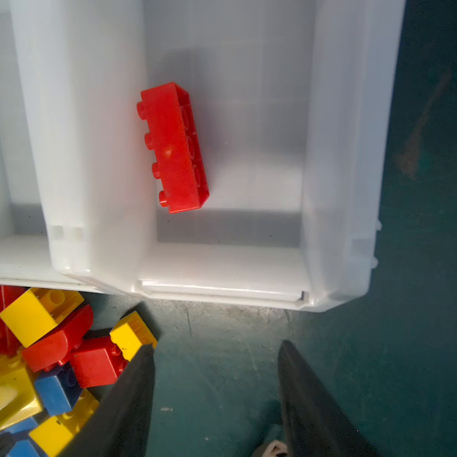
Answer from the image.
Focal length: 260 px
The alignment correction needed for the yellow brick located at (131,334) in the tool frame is 5.8 cm to the left and 7.7 cm down.
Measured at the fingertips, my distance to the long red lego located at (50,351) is 16.0 cm.
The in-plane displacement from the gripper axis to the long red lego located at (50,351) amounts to 11.8 cm to the left and 8.5 cm down.
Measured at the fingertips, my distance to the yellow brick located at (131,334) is 12.2 cm.
